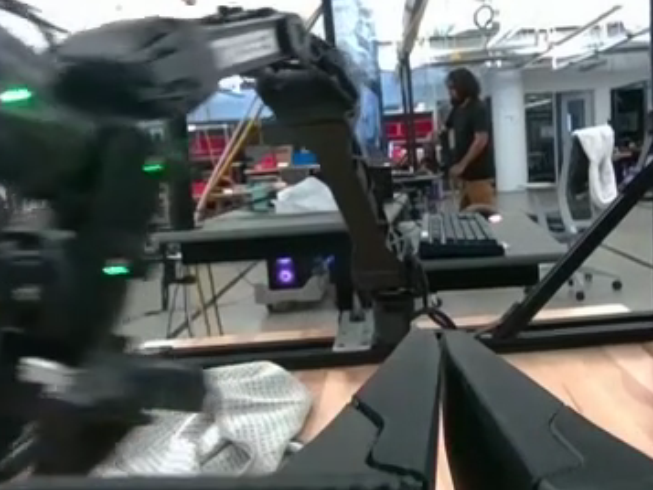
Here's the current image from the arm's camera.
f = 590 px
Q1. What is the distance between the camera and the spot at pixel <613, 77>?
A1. about 439.5 centimetres

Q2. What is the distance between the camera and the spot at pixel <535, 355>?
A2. about 74.3 centimetres

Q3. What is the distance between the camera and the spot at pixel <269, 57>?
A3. about 45.8 centimetres

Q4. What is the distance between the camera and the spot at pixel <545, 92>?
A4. about 448.2 centimetres

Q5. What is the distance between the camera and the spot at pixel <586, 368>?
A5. about 68.6 centimetres

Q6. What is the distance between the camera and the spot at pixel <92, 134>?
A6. about 30.4 centimetres

